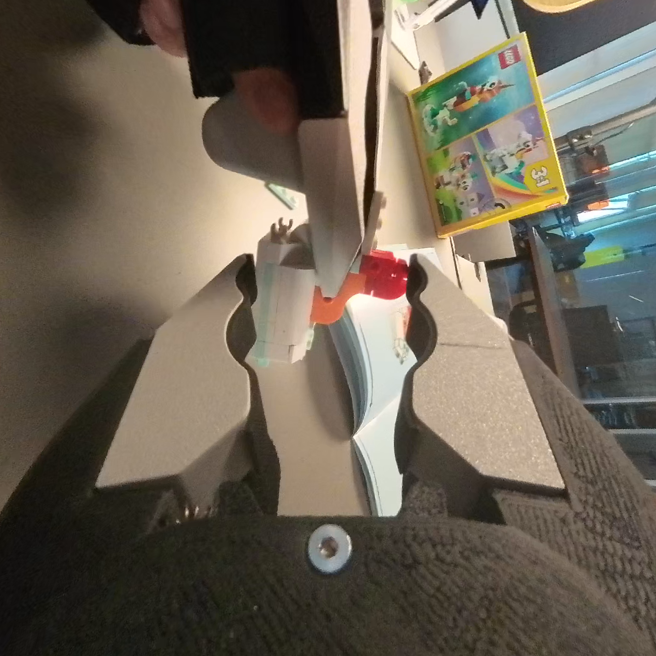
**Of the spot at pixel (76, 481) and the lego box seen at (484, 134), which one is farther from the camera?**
The lego box seen at (484, 134)

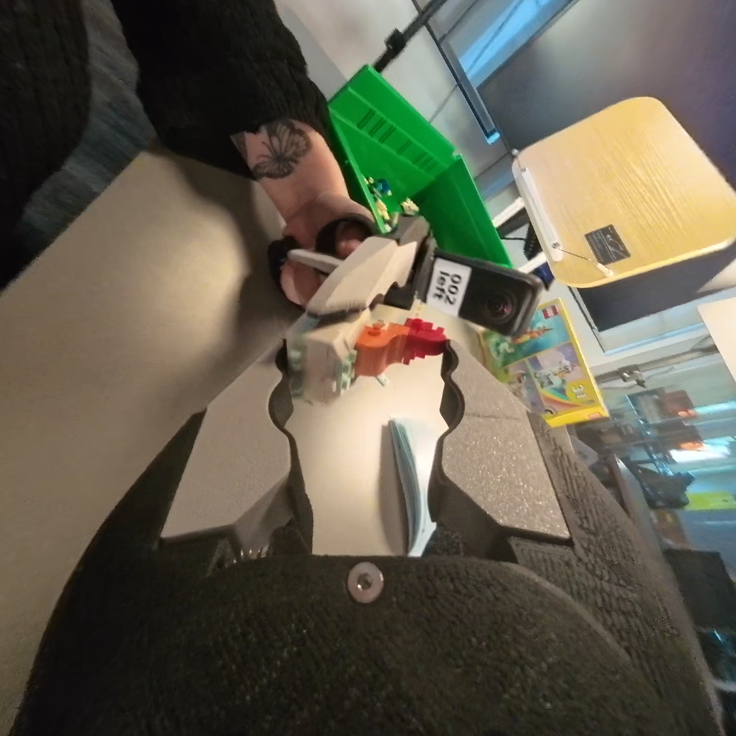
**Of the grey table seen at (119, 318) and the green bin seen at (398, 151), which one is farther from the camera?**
The green bin

